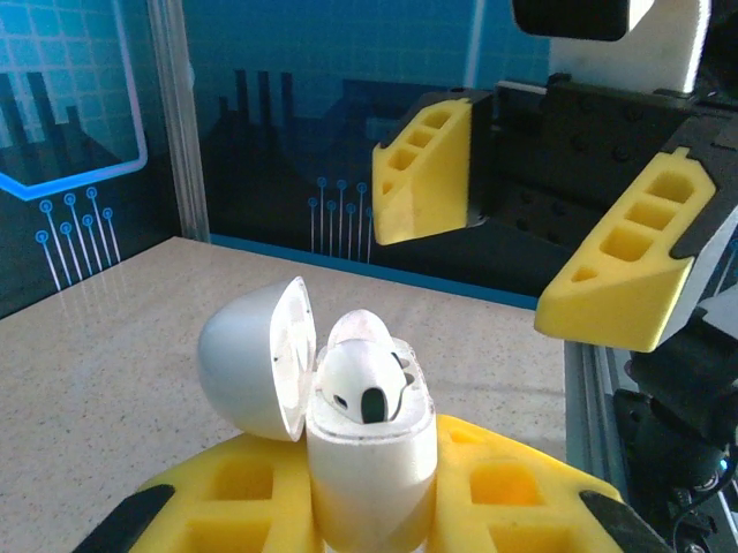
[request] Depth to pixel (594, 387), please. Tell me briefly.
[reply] Looks like 531 millimetres.
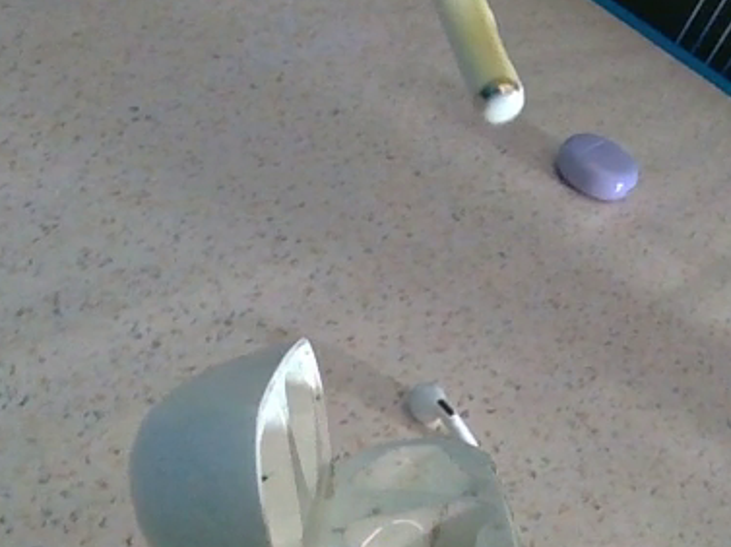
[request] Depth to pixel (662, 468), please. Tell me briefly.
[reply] Looks like 298 millimetres.
